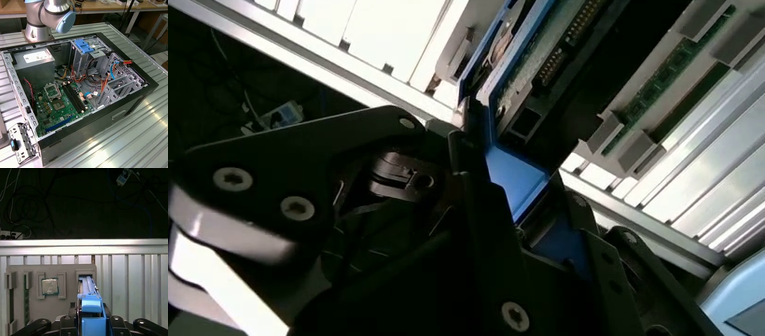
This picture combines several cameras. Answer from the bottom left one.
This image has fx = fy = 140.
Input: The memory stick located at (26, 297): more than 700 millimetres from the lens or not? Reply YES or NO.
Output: NO
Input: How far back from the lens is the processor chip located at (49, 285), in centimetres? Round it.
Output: 30
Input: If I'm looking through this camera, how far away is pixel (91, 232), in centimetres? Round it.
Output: 116
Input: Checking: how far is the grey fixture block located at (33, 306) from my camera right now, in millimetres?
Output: 311
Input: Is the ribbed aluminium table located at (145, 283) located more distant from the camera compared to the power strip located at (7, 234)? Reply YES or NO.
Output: NO
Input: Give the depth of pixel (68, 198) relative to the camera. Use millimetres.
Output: 1151
